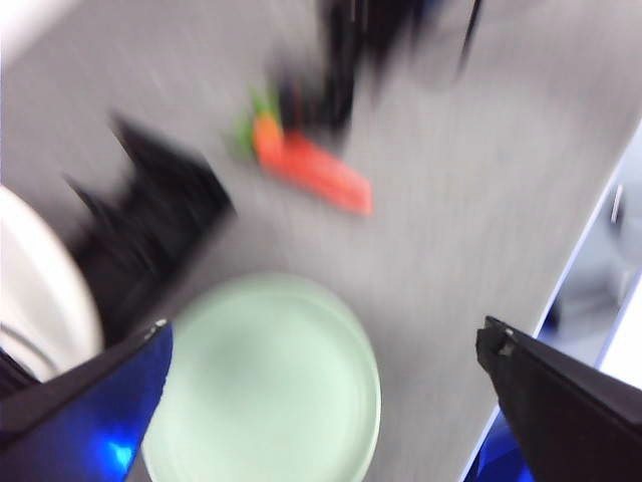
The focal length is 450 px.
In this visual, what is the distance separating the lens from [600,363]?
0.376 metres

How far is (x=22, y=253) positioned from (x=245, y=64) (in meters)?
0.331

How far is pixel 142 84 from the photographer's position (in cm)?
57.6

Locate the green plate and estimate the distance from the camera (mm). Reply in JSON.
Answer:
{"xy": [266, 382], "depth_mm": 394}

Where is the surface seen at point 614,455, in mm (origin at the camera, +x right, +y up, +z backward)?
(51, -38, -81)

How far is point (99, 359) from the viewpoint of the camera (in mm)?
103

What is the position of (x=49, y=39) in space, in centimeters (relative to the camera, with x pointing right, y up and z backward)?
(-38.9, 28.2, -63.6)

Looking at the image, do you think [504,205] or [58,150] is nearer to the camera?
[504,205]

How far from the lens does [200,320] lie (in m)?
0.428

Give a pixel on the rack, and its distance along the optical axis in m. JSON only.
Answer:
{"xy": [151, 222], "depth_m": 0.456}

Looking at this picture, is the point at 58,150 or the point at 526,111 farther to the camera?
the point at 58,150

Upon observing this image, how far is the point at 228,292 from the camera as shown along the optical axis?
1.444 ft

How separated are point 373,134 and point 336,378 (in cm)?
26.1

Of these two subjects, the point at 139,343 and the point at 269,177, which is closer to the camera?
the point at 139,343

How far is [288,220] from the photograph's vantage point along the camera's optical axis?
0.466 metres

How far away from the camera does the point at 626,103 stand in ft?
1.525

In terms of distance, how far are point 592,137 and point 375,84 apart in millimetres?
232

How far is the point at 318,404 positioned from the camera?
1.249 feet

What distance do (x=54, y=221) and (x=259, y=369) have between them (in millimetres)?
296

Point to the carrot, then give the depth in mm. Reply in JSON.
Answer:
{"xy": [312, 174], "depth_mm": 463}
